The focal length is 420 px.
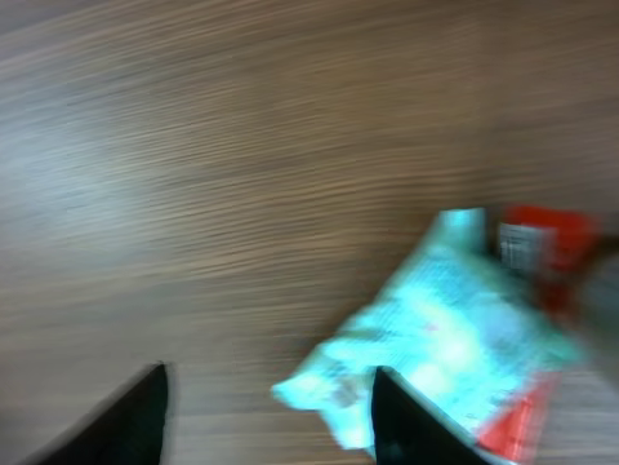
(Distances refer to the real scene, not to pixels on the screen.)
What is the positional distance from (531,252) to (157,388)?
0.594ft

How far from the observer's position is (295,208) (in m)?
0.218

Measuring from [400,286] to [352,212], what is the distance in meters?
0.045

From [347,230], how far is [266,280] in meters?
0.051

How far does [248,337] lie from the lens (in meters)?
0.233

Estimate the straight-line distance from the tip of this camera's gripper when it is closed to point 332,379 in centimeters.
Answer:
11.9

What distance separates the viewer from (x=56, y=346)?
24.5cm

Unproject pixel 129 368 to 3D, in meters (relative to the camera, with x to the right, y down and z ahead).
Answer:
(-0.109, 0.082, 0.243)

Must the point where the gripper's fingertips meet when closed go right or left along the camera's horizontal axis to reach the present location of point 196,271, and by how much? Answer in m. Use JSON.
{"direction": "left", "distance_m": 0.054}

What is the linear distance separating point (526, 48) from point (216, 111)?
14.8 centimetres

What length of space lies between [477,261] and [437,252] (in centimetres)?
2.2

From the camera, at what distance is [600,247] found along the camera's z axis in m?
0.206

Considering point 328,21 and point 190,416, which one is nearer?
point 328,21

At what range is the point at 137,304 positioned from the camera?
0.235 metres

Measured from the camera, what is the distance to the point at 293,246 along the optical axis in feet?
0.725

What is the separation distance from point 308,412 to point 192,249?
0.113 meters

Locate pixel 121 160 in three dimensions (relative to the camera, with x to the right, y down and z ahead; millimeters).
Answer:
(-103, -39, 221)

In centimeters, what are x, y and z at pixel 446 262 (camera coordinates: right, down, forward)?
(5.8, 1.3, 18.5)

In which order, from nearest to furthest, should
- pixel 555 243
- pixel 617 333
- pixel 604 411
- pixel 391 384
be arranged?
pixel 391 384, pixel 617 333, pixel 555 243, pixel 604 411

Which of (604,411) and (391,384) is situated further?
(604,411)

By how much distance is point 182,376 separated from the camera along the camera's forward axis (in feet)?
0.790

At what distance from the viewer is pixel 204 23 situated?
205mm

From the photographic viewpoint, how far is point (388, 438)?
0.076 metres

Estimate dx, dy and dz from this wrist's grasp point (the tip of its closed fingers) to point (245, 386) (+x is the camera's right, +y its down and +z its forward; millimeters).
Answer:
(-28, 54, 144)

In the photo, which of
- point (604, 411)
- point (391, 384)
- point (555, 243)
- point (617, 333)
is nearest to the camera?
point (391, 384)

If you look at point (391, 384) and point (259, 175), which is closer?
point (391, 384)

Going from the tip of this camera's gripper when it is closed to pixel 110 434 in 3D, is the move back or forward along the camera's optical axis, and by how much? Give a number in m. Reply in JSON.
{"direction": "back", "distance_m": 0.035}
